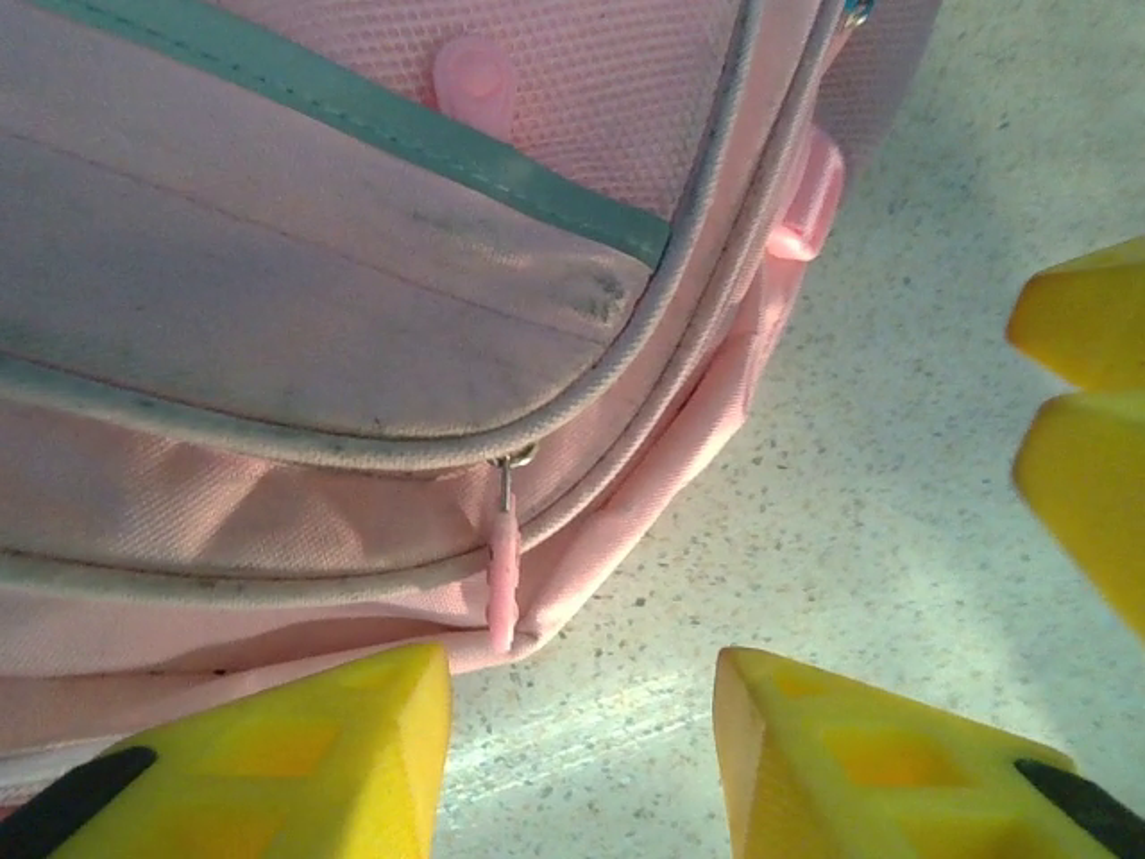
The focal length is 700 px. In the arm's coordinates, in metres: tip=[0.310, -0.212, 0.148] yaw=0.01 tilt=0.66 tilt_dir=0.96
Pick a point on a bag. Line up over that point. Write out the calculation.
Bag: pixel (364, 371)
Where the gripper would land: (487, 617)
Error right in the image ≈ -0.027 m
Error up in the image ≈ 0.042 m
Image right, in the arm's axes = (cos(yaw), sin(yaw)) = (cos(0.01), sin(0.01)) = (1.000, 0.010)
Image up, in the arm's axes = (-sin(yaw), cos(yaw)) = (-0.010, 1.000)
Move = error right × image right + error up × image up = -0.027 × (1.000, 0.010) + 0.042 × (-0.010, 1.000) = (-0.027, 0.042) m
New position = tip + move = (0.310, -0.212) + (-0.027, 0.042) = (0.283, -0.170) m
Length of the move = √((-0.027)² + 0.042²) = 0.050 m
Lined up before moving (within 0.02 m)? 0.050 ≥ 0.02, so no
